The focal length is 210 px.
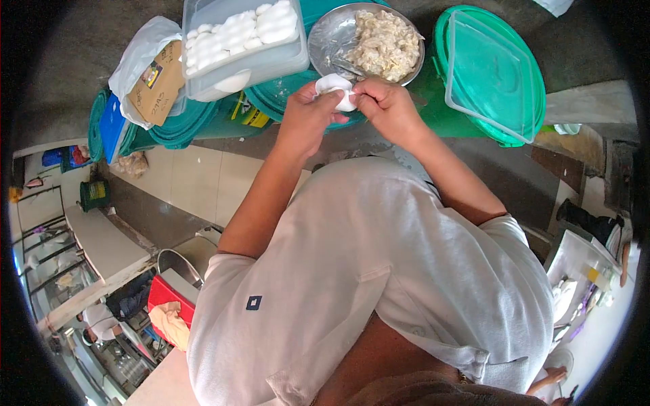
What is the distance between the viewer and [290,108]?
10.54 inches

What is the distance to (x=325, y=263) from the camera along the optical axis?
0.641 feet

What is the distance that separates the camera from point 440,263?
168 mm

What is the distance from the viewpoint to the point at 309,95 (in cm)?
27.4

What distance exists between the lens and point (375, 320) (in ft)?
0.484

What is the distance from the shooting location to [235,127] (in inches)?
27.74

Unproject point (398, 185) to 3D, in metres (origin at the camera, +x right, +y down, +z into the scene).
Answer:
(0.095, -0.015, 0.272)

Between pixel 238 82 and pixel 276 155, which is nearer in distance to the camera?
pixel 276 155

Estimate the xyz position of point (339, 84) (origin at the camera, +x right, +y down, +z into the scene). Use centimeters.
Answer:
(1.6, -16.9, 28.5)

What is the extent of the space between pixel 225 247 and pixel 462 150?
141.1 cm

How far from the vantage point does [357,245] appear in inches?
8.11

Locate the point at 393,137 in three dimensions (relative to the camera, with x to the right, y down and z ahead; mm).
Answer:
(90, -80, 271)

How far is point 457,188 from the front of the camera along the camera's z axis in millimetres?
274

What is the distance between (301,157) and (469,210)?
278mm

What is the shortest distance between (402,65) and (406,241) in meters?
0.358

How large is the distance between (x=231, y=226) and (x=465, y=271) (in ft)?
1.092

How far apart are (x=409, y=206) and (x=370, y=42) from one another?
0.344 metres

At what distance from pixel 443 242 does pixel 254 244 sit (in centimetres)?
25.6

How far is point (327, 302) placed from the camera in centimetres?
16.1
